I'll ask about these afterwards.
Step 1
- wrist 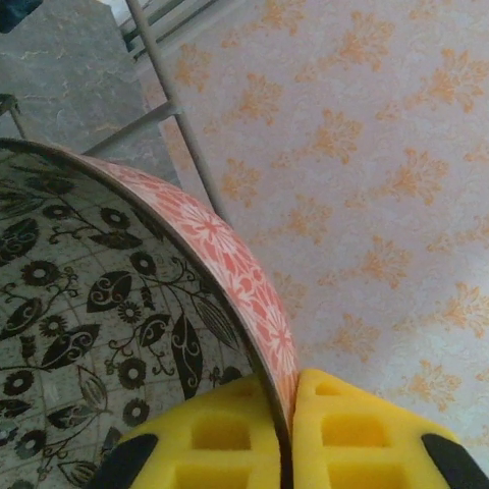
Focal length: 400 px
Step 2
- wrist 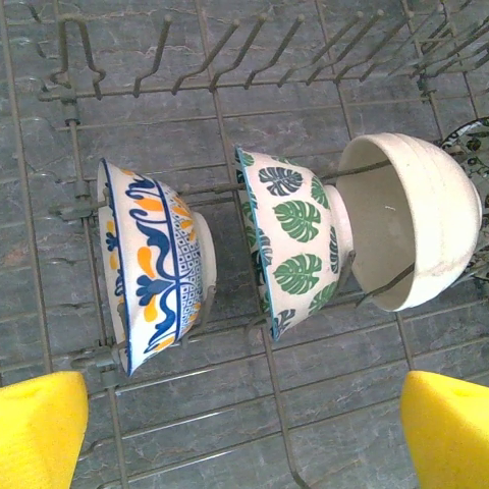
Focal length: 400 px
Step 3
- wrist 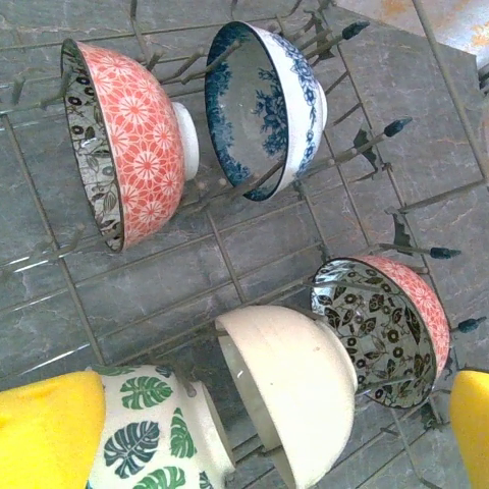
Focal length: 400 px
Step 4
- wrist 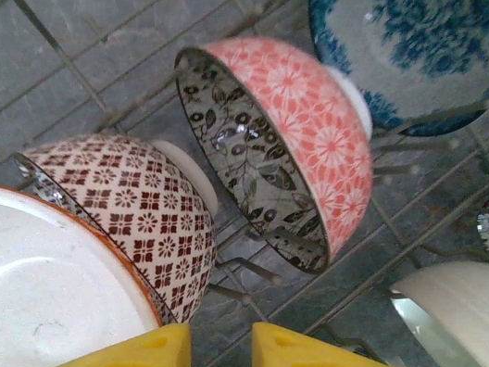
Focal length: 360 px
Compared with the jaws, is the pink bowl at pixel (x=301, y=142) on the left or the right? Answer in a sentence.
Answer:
With respect to the fingers, the pink bowl at pixel (x=301, y=142) is located on the right.
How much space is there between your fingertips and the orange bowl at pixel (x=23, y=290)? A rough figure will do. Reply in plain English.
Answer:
Straight-line range from the fingertips to the orange bowl at pixel (x=23, y=290): 9cm.
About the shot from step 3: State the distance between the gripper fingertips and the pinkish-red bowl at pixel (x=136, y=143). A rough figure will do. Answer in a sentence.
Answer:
From the fingertips, the distance to the pinkish-red bowl at pixel (x=136, y=143) comes to 14cm.
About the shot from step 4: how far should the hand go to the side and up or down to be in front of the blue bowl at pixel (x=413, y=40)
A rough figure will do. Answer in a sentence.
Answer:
The sideways and vertical offset from the gripper's axis to the blue bowl at pixel (x=413, y=40) is 12cm right and 7cm up.
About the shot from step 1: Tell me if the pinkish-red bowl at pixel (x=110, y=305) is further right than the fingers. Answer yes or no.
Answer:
no
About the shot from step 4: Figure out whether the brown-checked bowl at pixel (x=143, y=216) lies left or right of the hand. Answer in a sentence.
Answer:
In the photo, the brown-checked bowl at pixel (x=143, y=216) is found to the left of the gripper.
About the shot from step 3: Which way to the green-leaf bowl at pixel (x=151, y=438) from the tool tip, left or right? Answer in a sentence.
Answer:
Measured against the claw, the green-leaf bowl at pixel (x=151, y=438) lies left.
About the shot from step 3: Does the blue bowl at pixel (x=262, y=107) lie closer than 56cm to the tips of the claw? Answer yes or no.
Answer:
yes
